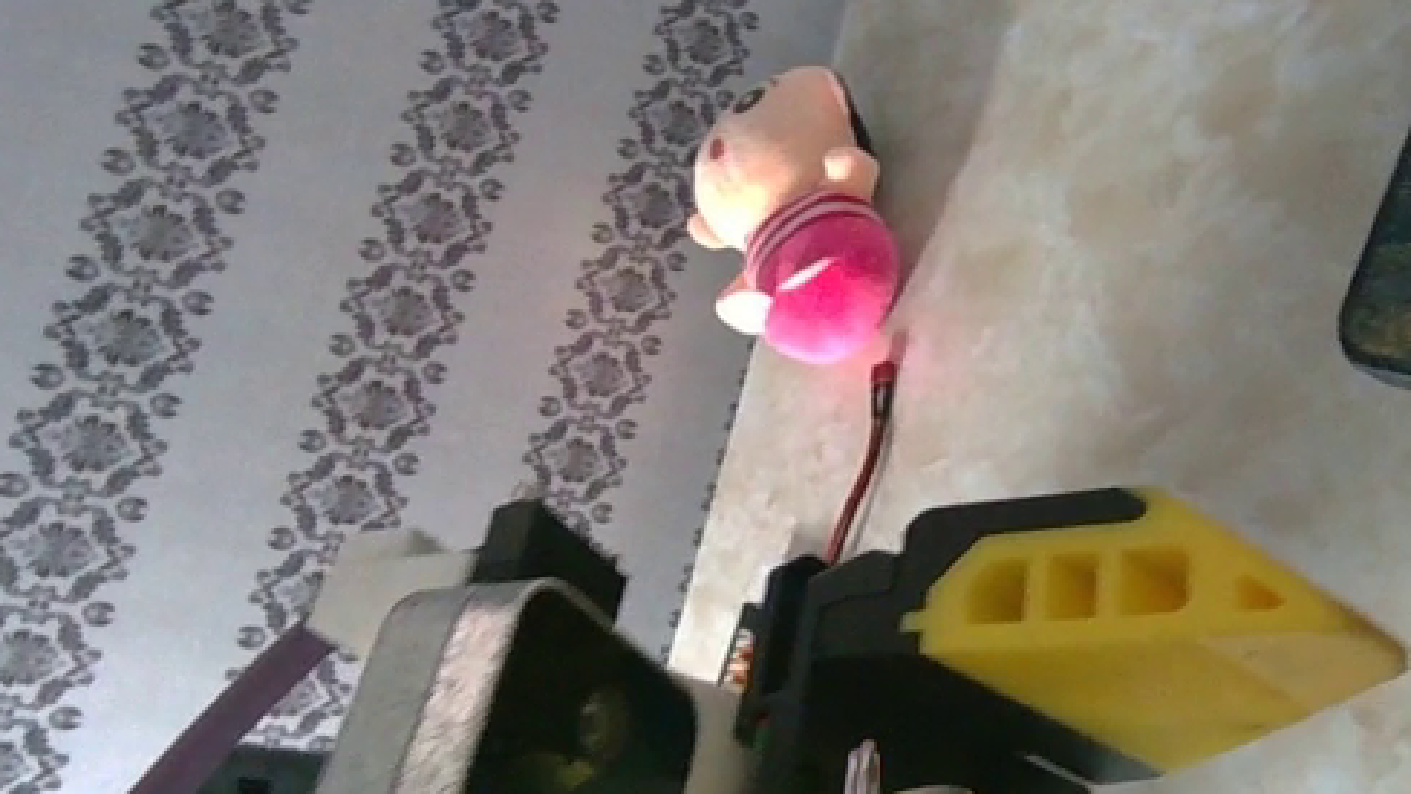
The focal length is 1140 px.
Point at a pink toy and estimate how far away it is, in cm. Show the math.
Pixel: (783, 174)
Endpoints: (748, 94), (839, 359)
Size in the image = √((839 - 748)² + (359 - 94)²) = 280 px
True size ≈ 16.2 cm
Distance = focal length × true size / size in the image = 1140 × 16.2 / 280 = 66.0 cm
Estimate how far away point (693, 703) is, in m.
0.176
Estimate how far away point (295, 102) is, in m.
0.647
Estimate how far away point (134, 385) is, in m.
0.617
